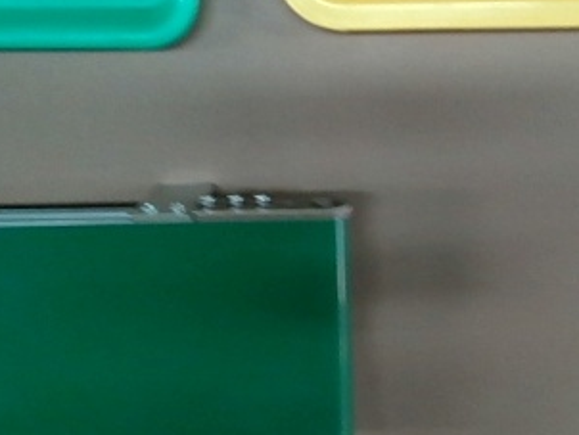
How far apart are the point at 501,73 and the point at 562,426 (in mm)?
241

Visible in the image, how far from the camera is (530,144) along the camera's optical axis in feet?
1.406

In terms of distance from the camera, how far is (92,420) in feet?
1.426

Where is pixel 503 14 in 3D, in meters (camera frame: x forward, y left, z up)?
(0.388, -0.114, 0.108)

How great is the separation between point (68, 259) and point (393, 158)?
0.191 meters

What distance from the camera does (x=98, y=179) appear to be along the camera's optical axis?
0.467 meters

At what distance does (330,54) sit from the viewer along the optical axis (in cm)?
42.9

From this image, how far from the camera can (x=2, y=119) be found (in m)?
0.463

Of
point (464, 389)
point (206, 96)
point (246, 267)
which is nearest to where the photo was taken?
point (246, 267)

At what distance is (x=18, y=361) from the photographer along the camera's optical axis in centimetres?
42.9

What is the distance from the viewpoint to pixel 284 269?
0.400 m

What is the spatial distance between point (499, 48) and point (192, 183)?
19.7cm

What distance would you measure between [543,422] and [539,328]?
71 millimetres

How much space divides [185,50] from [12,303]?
0.556 ft

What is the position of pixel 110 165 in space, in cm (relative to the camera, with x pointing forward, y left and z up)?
(46.4, 10.6, 3.0)

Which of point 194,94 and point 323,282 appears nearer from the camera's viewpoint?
point 323,282

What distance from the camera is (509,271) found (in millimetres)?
453

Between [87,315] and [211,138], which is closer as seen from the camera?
[87,315]

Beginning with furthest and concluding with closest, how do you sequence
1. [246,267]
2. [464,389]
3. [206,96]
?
[464,389]
[206,96]
[246,267]

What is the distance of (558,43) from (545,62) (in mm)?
13

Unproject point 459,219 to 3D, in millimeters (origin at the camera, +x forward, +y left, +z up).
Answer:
(447, -104, -1)

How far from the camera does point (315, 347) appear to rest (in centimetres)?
41.2

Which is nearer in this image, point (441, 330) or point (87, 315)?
point (87, 315)
